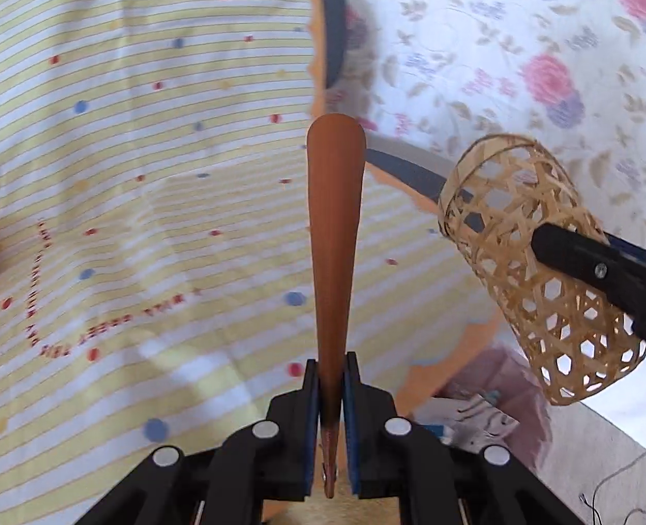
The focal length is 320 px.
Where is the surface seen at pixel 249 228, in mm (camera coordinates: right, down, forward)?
(-71, -33, 301)

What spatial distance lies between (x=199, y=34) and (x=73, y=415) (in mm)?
416

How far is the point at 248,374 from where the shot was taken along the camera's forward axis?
0.18m

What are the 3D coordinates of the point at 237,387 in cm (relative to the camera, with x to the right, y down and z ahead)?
(-5.2, 7.4, 17.6)

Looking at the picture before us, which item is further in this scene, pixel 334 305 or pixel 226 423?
pixel 226 423

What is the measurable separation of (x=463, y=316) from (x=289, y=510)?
0.24 meters

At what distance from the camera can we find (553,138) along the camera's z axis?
18.86 inches

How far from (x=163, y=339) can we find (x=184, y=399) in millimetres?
44

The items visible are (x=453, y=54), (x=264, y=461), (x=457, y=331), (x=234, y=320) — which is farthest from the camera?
(x=453, y=54)

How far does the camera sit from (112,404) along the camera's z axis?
0.15 metres

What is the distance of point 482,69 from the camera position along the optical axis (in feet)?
1.65

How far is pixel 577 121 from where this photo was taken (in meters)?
0.43

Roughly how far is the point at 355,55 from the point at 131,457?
0.82 meters

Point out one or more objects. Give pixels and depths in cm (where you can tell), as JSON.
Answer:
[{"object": "floral wall", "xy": [563, 46]}, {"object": "striped cloth", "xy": [123, 160], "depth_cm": 32.3}]

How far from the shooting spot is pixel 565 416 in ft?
2.11

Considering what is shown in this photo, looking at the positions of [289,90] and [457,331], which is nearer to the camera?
[457,331]

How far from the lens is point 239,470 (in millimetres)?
57

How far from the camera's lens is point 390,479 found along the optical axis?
0.197ft
